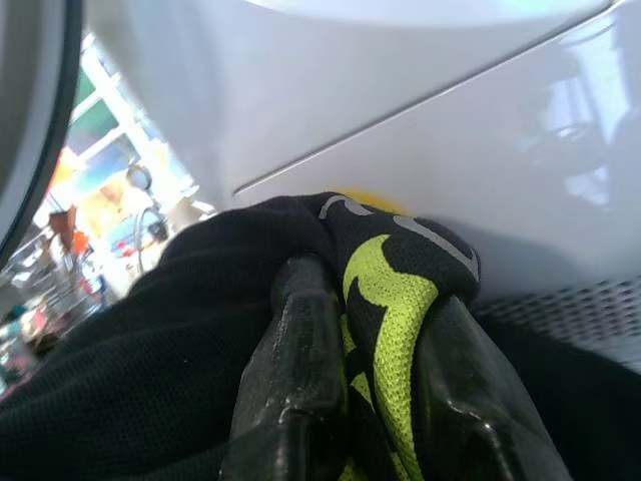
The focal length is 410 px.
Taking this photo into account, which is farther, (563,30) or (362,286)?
(563,30)

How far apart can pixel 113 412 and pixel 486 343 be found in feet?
0.205

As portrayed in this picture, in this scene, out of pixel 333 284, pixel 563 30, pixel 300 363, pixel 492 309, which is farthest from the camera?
pixel 492 309

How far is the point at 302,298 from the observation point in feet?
0.232

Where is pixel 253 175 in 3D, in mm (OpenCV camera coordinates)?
(-38, -34, 223)

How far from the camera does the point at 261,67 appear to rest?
189mm

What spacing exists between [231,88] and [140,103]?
6.8cm

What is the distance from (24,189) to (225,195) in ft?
0.329

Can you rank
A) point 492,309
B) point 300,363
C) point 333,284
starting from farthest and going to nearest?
point 492,309, point 333,284, point 300,363

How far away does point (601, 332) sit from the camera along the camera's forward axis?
0.207 meters

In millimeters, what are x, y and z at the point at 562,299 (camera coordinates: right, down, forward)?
(118, 30, 199)

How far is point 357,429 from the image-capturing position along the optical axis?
6.2cm

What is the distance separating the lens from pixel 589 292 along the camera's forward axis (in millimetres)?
192

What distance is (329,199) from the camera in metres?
0.131

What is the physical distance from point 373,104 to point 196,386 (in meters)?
0.142

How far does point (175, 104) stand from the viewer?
8.69 inches

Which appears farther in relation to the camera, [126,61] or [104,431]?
[126,61]

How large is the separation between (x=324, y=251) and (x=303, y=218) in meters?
0.015

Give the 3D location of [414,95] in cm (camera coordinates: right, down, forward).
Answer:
(3.8, -6.0, 17.1)

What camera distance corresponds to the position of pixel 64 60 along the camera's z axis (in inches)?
6.19

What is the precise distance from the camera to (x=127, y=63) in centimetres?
22.0

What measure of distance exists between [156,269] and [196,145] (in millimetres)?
141

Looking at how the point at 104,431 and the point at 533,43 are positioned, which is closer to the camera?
the point at 104,431
